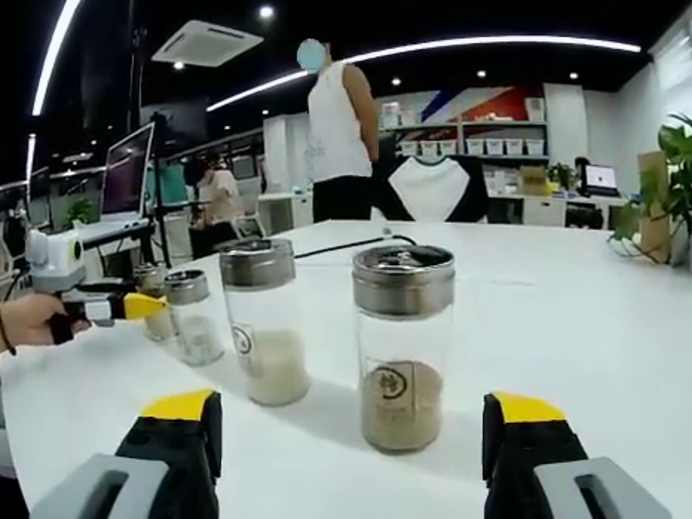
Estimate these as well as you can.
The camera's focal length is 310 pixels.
Checking: how far is the small bottles @ 192,319 from my camera right now? A rough figure will do. 26 cm
Work out how far the spot at pixel 273,122 is from the camera's viewpoint. A rough figure will do. 577 cm
From the viewpoint of this shot, is the spot at pixel 339,496 under 24 cm away? (Y/N) Y
Depth difference? the spot at pixel 325,223 vs. the spot at pixel 527,307. A rough figure will do. 86 cm
Assess if the spot at pixel 496,108 is at a larger distance from the camera than the spot at pixel 342,371. (Y/N) Y
